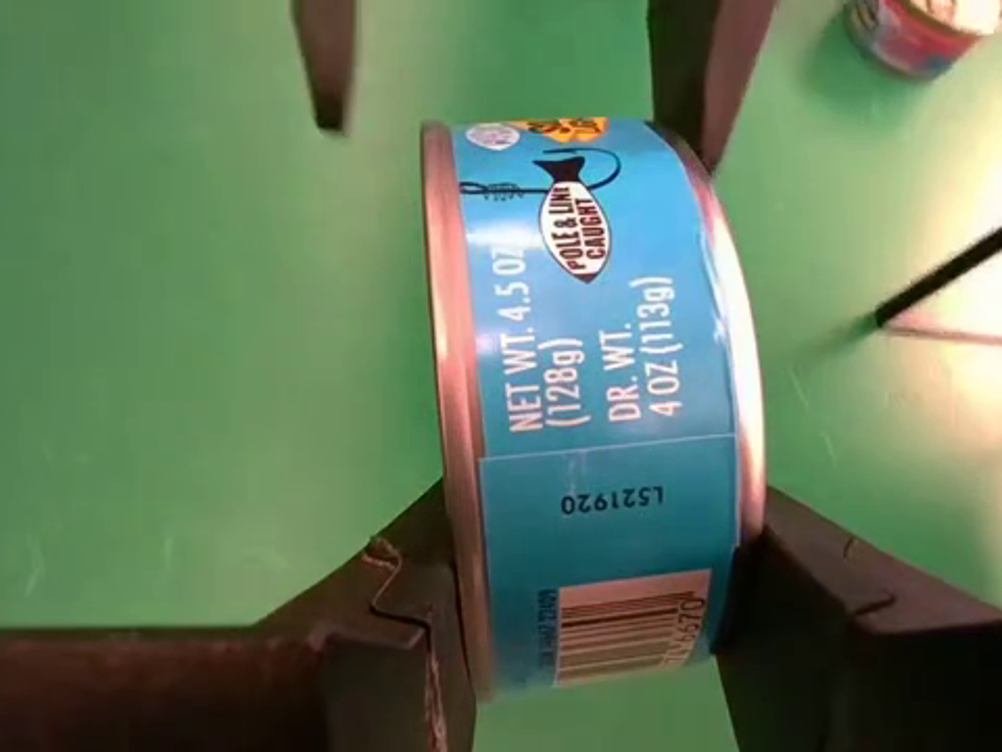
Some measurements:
Q: Grasp planning: width of the tin, in cm? Leave out the unit.
A: 3.3
Q: What is the longest measurement of the tin, in cm? Leave out the unit.
A: 6.8
Q: How far is the tin from where the picture was taken, in cm? Leave out the unit.
A: 6.7
